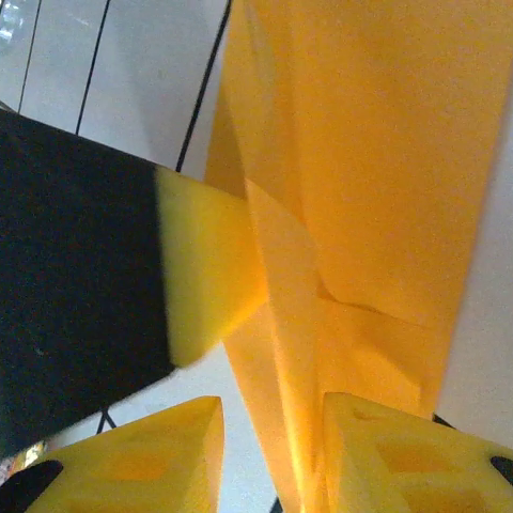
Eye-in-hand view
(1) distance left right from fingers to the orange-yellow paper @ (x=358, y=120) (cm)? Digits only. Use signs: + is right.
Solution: 2.5
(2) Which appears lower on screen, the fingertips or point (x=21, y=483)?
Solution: Point (x=21, y=483).
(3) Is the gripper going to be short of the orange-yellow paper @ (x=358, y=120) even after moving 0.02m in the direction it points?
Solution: Yep.
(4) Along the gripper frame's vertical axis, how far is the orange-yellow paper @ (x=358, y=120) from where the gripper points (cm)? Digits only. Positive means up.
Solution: 5.5
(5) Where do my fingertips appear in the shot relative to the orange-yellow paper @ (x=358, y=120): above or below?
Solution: Below.
